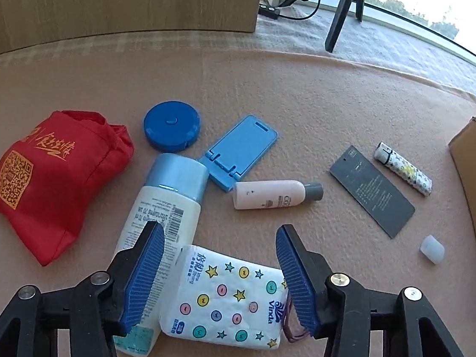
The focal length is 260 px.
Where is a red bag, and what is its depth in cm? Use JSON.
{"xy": [45, 182], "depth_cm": 14.8}
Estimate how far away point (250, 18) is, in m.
0.319
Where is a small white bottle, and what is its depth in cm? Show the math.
Location: (276, 194)
Edge pixels: (277, 180), (278, 207)
Apparent size = sqrt((278 - 277)**2 + (207 - 180)**2) = 27 px
Actual size ~ 2.0 cm
Distance = focal length * actual size / apparent size = 260 * 2.0 / 27 = 19.3 cm
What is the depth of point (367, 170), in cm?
22.9
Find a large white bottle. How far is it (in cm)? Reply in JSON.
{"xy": [170, 195], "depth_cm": 16.8}
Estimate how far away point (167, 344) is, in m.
0.142
